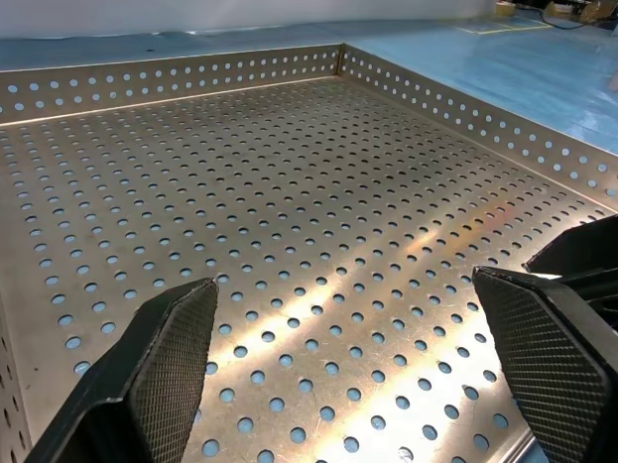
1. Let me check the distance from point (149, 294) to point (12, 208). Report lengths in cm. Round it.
13 cm
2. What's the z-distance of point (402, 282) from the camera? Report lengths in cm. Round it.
25 cm
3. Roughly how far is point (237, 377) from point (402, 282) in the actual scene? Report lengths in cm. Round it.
12 cm
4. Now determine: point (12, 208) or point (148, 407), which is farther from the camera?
point (12, 208)
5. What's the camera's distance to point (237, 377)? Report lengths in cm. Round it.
19 cm
